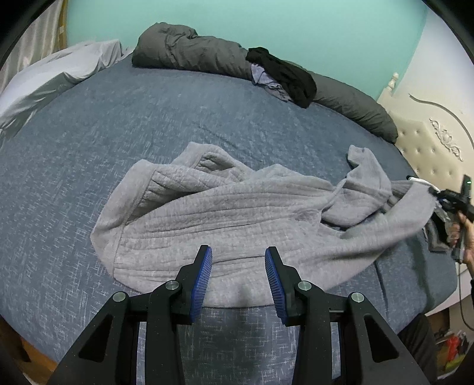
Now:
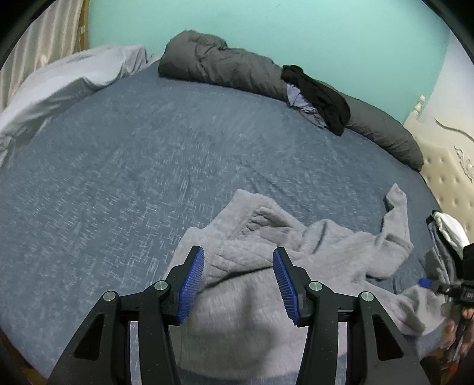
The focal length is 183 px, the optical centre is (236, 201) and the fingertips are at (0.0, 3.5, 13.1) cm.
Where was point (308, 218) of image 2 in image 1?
[259, 166]
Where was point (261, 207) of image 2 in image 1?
[208, 152]
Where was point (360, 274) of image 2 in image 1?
[313, 213]
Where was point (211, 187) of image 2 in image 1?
[170, 144]
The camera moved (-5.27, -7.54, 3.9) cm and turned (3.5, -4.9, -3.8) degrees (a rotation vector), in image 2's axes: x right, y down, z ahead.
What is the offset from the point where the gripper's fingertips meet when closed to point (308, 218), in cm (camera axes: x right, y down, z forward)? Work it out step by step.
Same point in image 1: (259, 166)
Lens distortion: small
Without the rotation = (259, 166) rotated by (-3.5, 4.9, 3.8) degrees = (277, 179)
Disparity in y = 179 - 218 = -39 px
Pixels from centre = 179 - 201 = -22 px
Depth = (focal length * move down - pixels from centre * move ahead) / disparity = (183 * (-7.54) - (-22) * 3.9) / (-39) = (-1379.82 - (-85.8)) / (-39) = -1294.02 / (-39) = 33.2 cm
Right of the camera ≈ 13.7 cm
Down from the camera ≈ 3.2 cm
From the fingertips = (right, down, depth) - fingertips = (13.7, 3.2, 33.2) - (0.0, 3.5, 13.1) = (13.7, -0.3, 20.1) cm
Between the fingers? no
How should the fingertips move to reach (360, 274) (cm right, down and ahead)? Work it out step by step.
Same point in image 1: (313, 213)
Lens distortion: too large to triangulate
Estimated depth ≈ 23.6 cm
Right of the camera ≈ 20.8 cm
Down from the camera ≈ 12.2 cm
From the fingertips = (right, down, depth) - fingertips = (20.8, 12.2, 23.6) - (0.0, 3.5, 13.1) = (20.8, 8.7, 10.5) cm
Between the fingers? no
